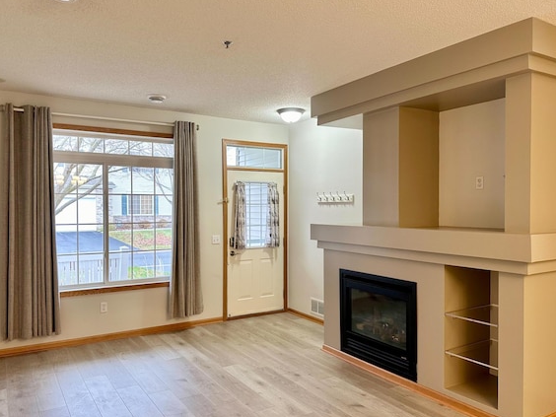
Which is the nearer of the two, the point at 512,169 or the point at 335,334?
the point at 512,169

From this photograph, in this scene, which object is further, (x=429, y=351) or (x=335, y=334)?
(x=335, y=334)

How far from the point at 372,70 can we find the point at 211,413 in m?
2.90

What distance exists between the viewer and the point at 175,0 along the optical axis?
242cm

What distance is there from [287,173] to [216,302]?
6.37 ft

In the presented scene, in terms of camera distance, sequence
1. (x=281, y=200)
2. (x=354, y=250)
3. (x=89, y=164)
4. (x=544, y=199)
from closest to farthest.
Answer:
(x=544, y=199), (x=354, y=250), (x=89, y=164), (x=281, y=200)

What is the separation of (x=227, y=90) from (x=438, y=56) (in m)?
1.94

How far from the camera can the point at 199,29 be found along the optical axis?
9.21ft

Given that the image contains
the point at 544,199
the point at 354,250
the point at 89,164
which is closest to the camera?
the point at 544,199

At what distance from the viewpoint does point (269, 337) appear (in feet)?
16.0

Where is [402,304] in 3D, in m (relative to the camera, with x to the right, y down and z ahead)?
(1.01, 0.78, 3.61)

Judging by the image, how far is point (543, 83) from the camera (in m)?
2.83

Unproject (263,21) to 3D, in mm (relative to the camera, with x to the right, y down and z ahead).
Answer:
(-86, -1120, 2683)

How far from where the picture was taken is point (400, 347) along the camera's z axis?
3647 mm

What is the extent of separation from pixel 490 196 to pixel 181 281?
10.9ft

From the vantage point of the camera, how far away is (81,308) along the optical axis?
185 inches

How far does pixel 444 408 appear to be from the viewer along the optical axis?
3.17 metres

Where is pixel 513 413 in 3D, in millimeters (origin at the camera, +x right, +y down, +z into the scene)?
(1485, 1296, 2805)

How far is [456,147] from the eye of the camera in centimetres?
382

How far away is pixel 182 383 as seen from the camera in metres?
3.60

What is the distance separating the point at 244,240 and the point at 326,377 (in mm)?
2373

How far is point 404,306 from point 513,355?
3.00 ft

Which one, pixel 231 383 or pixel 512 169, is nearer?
pixel 512 169
